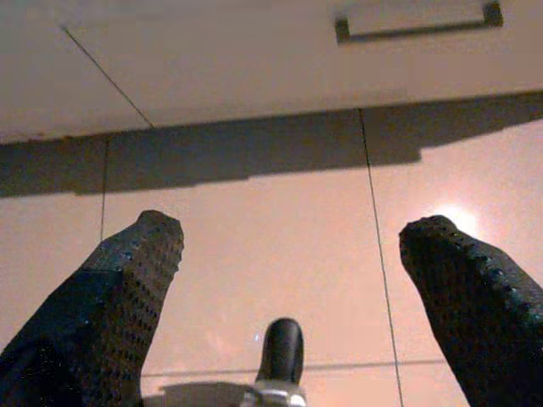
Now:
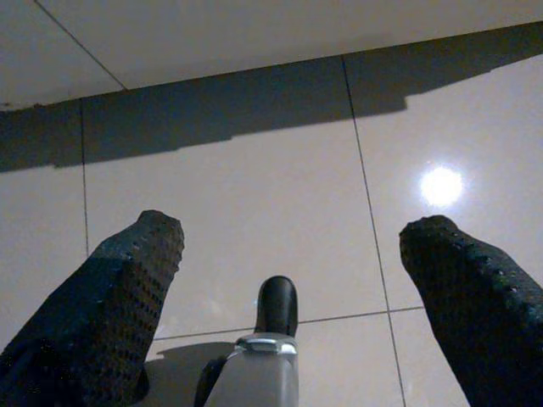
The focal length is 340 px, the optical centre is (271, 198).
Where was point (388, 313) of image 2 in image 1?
[395, 365]
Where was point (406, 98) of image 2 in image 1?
[421, 151]
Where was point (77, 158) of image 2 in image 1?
[98, 187]
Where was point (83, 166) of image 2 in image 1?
[103, 195]
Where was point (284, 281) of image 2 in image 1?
[291, 324]
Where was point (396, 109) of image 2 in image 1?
[410, 160]
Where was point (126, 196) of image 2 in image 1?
hidden
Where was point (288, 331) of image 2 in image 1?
[293, 377]
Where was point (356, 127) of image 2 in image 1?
[371, 175]
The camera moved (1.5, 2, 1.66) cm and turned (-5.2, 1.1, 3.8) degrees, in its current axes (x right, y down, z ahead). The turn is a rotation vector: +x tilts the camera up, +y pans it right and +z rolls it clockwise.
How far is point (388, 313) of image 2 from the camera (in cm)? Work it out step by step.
Same point in image 1: (395, 365)
Lens distortion: small
With the camera's turn undone = (395, 365) rotated by (5.2, -1.1, -3.8) degrees = (392, 319)
Disparity in y = 319 - 313 = 6 px, too small to triangulate
Estimated depth ≈ 62.5 cm
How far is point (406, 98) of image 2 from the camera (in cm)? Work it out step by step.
Same point in image 1: (421, 151)
Lens distortion: small
With the camera's turn undone = (421, 151) rotated by (5.2, -1.1, -3.8) degrees = (411, 110)
Disparity in y = 110 - 98 = 12 px
Pixels from centre = 110 - 198 = -88 px
Depth = (focal length * move down - pixels from centre * move ahead) / disparity = (340 * 2 - (-88) * 1.66) / 12 = (680 - (-146.08)) / 12 = 826.08 / 12 = 68.8 cm
